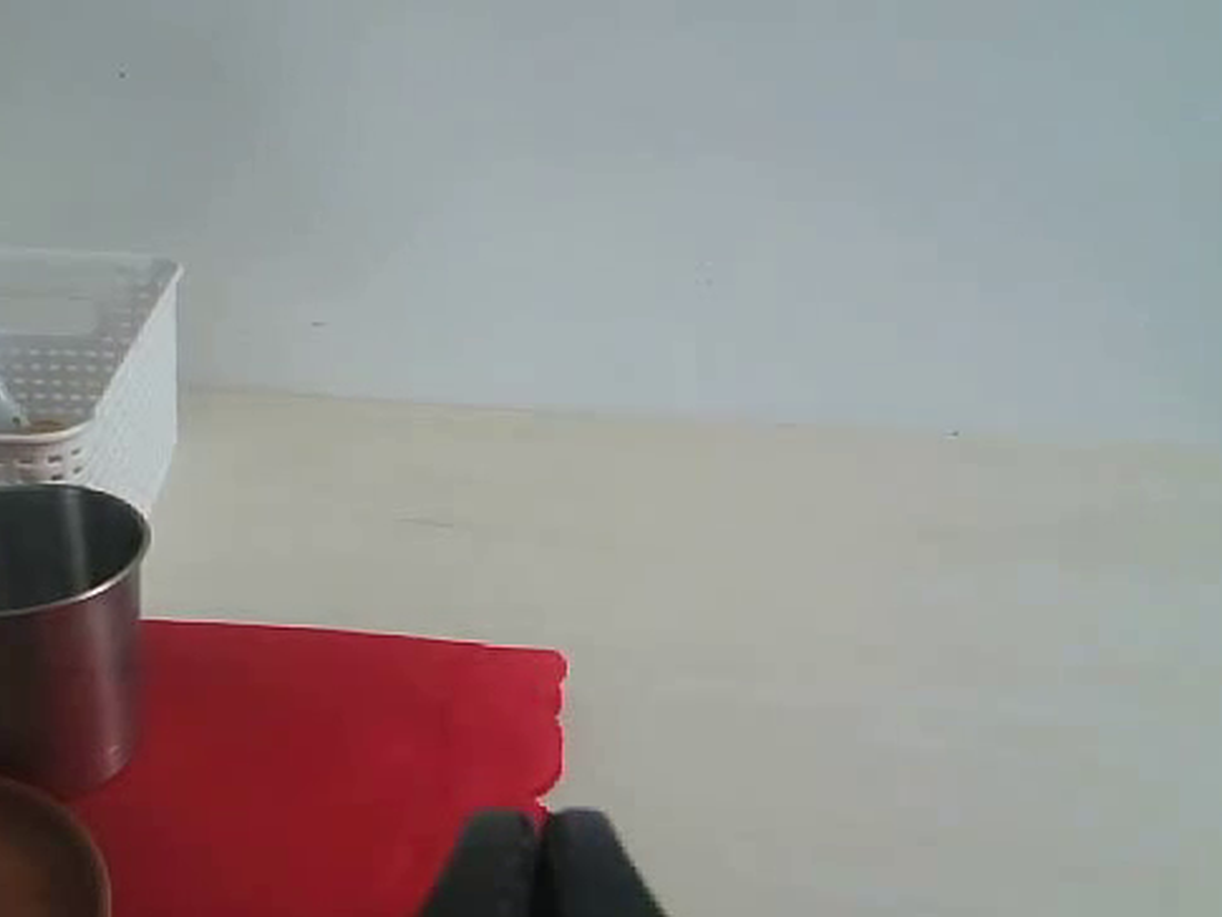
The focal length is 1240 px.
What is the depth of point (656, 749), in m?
0.448
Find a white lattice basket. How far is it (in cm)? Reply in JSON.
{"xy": [71, 326], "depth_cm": 62.6}
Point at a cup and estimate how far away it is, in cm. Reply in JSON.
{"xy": [16, 580], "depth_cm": 41.8}
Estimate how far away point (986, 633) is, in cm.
52.5
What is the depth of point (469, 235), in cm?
65.1
